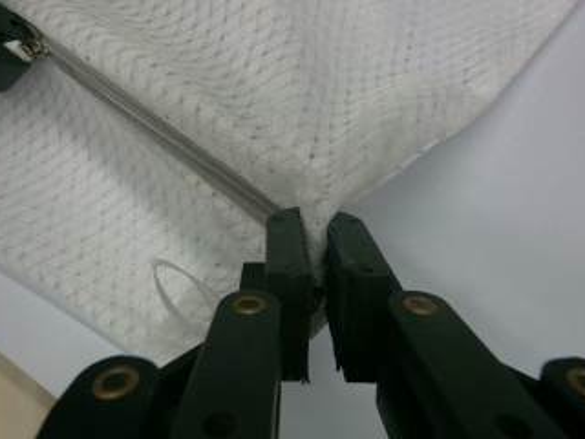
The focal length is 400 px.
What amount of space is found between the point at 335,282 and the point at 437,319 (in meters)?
0.02

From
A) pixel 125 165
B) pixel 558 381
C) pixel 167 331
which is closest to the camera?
pixel 558 381

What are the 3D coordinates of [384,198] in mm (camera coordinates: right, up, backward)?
(38, 9, -165)

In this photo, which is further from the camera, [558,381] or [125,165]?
[125,165]

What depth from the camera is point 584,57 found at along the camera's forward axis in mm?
186

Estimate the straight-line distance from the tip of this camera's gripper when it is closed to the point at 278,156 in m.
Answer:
0.04

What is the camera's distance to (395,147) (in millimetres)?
139

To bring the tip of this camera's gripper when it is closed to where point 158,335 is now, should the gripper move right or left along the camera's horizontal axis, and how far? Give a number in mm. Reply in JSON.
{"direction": "left", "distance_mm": 51}

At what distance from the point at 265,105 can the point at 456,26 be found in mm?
98

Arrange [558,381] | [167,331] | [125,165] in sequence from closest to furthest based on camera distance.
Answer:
[558,381], [167,331], [125,165]

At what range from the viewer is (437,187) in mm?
167

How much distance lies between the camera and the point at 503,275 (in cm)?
15.9

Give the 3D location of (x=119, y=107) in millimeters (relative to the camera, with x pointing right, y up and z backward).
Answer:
(-68, 44, -153)

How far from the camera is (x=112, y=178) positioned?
158mm

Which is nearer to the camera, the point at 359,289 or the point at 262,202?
the point at 359,289

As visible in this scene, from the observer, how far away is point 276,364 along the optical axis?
0.06m

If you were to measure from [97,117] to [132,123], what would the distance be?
0.058 ft

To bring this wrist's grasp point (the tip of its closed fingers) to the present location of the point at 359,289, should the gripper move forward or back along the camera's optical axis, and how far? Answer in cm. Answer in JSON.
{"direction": "back", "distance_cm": 3.7}

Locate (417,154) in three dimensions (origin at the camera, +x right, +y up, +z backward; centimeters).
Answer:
(4.7, 2.4, -15.0)

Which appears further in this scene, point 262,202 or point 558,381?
point 262,202

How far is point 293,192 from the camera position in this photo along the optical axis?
5.22 inches

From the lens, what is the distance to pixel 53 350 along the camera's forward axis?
0.14 metres

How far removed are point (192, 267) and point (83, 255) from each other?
4.2 cm

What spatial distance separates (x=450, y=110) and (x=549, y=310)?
0.09 meters

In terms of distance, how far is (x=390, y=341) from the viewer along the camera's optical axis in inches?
2.78

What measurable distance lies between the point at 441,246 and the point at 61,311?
14.9cm

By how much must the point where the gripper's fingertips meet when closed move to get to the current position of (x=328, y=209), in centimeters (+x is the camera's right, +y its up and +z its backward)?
(0.6, 0.9, -0.2)
